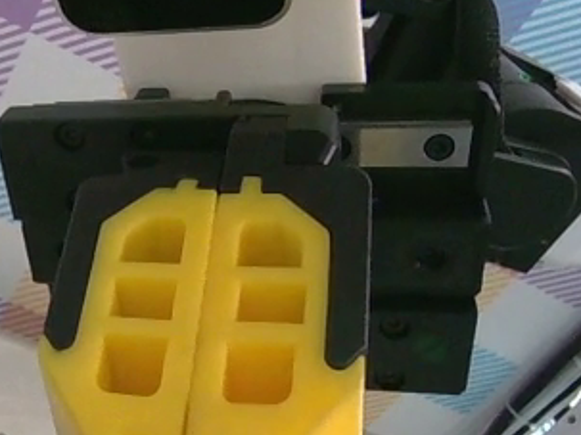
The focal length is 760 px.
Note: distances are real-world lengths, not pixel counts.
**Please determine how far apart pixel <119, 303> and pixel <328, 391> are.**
3.7 centimeters

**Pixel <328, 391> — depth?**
10.7 centimeters

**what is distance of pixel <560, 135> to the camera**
25.7 centimeters

